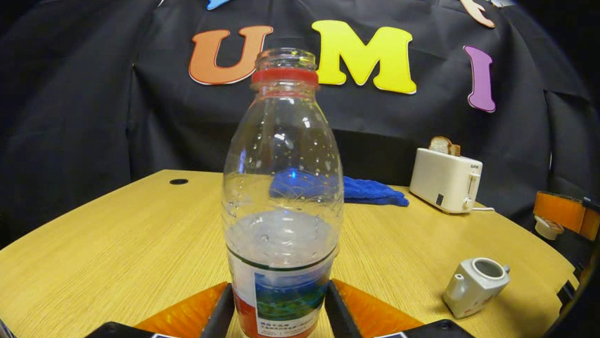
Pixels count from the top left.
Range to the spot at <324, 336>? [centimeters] approx. 13.5 centimeters
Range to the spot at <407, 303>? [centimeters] approx. 17.5 centimeters
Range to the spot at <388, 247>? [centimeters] approx. 30.1 centimeters
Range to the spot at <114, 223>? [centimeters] approx. 27.3 centimeters
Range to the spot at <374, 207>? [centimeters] approx. 48.1 centimeters
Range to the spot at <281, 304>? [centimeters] approx. 9.4 centimeters
